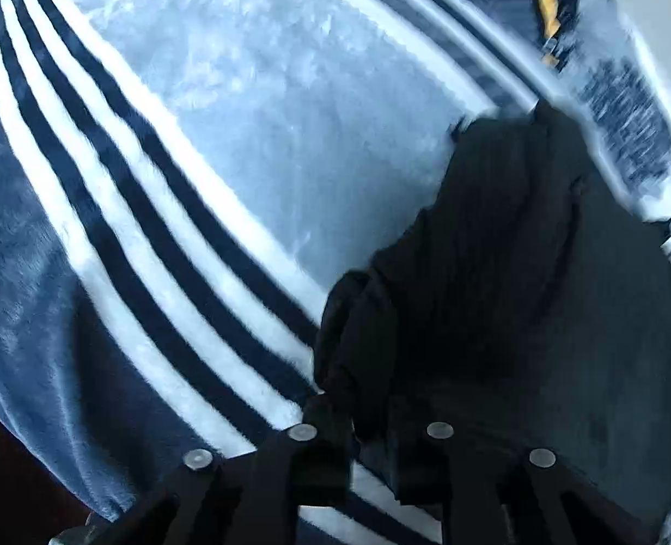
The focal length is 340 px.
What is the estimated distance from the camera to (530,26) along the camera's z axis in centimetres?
51.5

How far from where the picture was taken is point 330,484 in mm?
64

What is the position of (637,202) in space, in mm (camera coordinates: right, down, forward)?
(645, -160, 489)

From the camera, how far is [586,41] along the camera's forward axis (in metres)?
0.500

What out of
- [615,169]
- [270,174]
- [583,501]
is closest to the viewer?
[583,501]

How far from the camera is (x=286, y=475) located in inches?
2.36

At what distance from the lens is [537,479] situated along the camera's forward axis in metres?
0.051

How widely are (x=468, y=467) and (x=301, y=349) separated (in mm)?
81

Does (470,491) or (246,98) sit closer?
(470,491)

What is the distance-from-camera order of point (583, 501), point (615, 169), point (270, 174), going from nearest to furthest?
point (583, 501)
point (270, 174)
point (615, 169)

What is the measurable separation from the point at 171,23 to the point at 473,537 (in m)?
0.255

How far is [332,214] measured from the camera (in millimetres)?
150

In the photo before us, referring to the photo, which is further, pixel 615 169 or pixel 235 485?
pixel 615 169

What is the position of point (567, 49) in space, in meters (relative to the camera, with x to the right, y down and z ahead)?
(0.563, -0.572, 0.543)

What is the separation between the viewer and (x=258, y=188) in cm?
13.9

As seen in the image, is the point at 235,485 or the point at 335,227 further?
the point at 335,227

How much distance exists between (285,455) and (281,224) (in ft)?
0.311

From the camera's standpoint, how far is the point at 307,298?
0.134 m

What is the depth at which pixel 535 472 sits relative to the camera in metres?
0.053

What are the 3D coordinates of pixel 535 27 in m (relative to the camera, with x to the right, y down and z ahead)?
(0.445, -0.579, 0.513)

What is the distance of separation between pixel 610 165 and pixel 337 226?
0.613 metres

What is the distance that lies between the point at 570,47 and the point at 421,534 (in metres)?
0.973

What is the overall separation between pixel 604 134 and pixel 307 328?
2.580 ft
